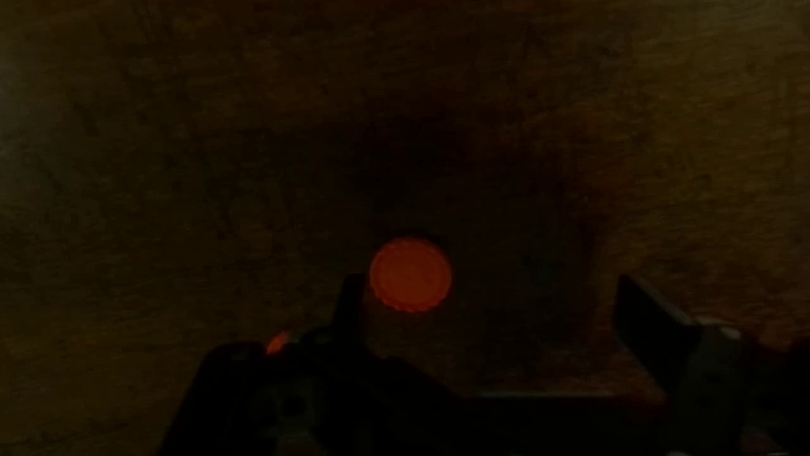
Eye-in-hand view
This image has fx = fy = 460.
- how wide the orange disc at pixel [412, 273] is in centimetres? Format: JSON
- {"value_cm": 3.0}
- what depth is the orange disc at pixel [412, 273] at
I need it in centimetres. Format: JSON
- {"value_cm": 17.2}
